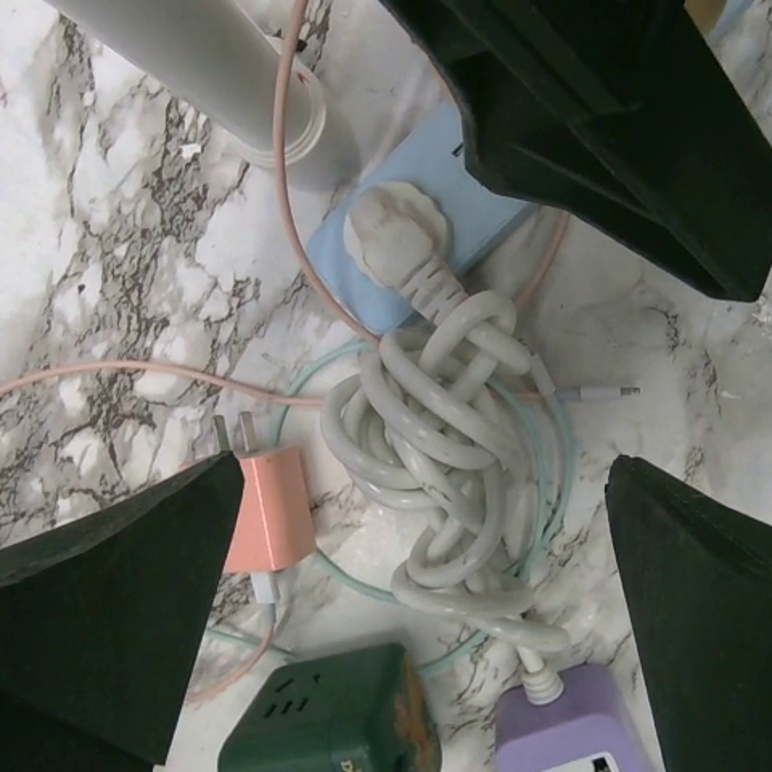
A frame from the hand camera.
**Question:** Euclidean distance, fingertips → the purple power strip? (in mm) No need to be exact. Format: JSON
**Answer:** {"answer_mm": 130}

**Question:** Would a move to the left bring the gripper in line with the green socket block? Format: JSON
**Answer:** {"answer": true}

